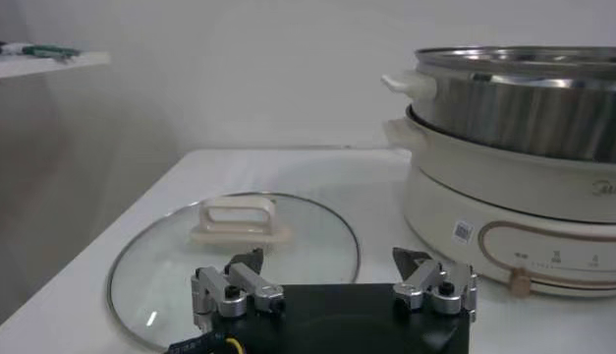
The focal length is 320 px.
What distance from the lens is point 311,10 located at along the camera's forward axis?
602mm

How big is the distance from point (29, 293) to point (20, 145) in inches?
17.81

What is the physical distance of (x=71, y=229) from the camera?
2.693 ft

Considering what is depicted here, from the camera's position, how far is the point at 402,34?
614mm

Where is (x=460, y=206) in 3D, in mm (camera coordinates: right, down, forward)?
(156, 31, 328)

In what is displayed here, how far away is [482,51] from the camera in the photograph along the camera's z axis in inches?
17.77

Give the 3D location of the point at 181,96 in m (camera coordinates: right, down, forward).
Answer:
(-0.267, -0.168, 0.682)

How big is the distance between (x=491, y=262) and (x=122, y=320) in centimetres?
36.1

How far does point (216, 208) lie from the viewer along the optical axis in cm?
38.0

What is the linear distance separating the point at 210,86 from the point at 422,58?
46.6 cm

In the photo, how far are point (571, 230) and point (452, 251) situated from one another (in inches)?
4.22

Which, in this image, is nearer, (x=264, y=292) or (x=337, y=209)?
(x=264, y=292)

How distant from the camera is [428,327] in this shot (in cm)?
13.4

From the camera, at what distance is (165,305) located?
12.48 inches

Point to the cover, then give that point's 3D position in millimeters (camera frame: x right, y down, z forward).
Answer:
(239,228), at (-80, 60, 375)

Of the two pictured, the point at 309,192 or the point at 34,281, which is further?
the point at 34,281

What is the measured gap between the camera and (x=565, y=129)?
24.7 centimetres

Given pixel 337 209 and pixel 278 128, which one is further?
pixel 278 128
